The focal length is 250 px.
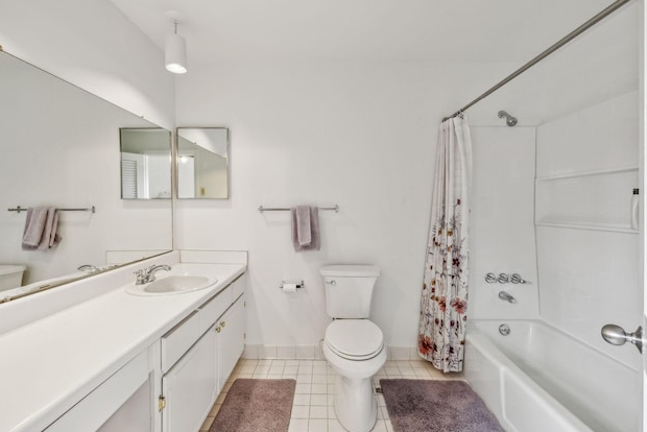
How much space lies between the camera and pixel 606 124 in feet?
4.81

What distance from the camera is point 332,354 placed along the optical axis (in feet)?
4.82

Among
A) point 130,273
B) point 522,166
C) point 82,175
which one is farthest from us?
point 522,166

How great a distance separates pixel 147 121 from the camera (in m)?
1.75

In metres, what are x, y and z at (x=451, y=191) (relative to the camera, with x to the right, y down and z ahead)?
(0.92, -0.18, 1.82)

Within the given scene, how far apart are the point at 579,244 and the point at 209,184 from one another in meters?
2.62

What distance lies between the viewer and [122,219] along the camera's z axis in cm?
158

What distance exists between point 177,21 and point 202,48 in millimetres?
265

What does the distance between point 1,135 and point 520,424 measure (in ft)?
8.73

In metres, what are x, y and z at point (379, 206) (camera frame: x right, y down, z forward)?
(0.45, -0.08, 2.03)

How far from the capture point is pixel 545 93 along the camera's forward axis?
1.90 m

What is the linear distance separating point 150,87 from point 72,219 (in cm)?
105

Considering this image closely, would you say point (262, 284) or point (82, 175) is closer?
point (82, 175)

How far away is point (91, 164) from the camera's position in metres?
1.36

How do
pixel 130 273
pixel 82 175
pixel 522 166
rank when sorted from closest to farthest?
pixel 82 175
pixel 130 273
pixel 522 166

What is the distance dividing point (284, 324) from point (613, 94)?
266 centimetres

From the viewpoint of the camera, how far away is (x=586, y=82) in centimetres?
163

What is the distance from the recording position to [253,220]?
2047 mm

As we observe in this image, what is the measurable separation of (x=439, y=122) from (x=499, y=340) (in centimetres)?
172

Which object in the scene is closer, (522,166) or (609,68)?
(609,68)

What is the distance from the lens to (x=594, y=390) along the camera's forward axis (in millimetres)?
1470

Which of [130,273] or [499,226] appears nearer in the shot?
[130,273]

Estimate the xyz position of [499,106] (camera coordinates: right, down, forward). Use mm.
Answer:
(1374, -851, 1974)
